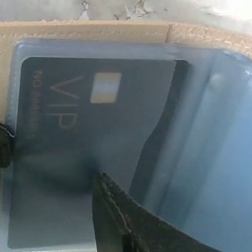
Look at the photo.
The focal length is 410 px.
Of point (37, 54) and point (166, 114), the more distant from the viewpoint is point (166, 114).
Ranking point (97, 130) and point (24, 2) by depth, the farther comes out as point (24, 2).
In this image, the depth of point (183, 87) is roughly six inches.
